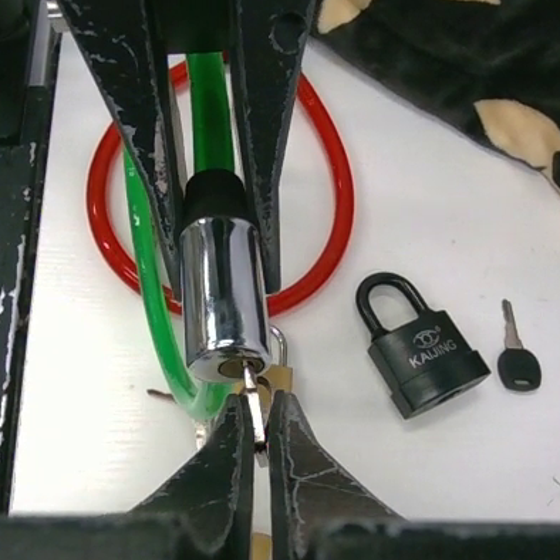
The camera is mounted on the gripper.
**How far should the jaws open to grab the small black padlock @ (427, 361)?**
5.3cm

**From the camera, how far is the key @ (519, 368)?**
38.1cm

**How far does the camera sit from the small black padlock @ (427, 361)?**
34.9cm

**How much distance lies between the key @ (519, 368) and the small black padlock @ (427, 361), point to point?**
7.3cm

